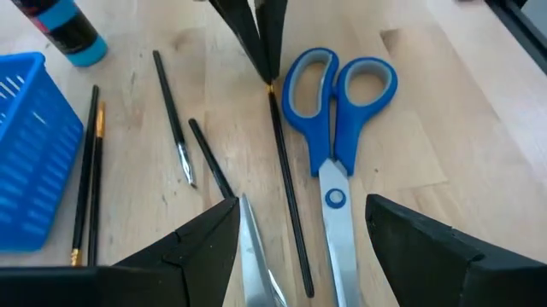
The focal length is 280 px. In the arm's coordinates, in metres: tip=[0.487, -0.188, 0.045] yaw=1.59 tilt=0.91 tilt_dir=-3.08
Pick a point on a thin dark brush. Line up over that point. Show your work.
Thin dark brush: pixel (287, 178)
Where the gripper would land: (300, 237)
Gap right in the image ≈ -0.006 m
Gap up in the image ≈ 0.034 m
Image right, in the arm's axes = (cos(yaw), sin(yaw)) = (cos(1.59), sin(1.59)) = (-0.019, 1.000)
Image up, in the arm's axes = (-sin(yaw), cos(yaw)) = (-1.000, -0.019)
Move = gap right × image right + gap up × image up = -0.006 × (-0.019, 1.000) + 0.034 × (-1.000, -0.019) = (-0.034, -0.007) m
New position = tip + move = (0.487, -0.188) + (-0.034, -0.007) = (0.453, -0.195) m
Length of the move = √((-0.034)² + (-0.007)²) = 0.035 m
Lined up before the move (within 0.02 m)? 0.035 ≥ 0.02, so no
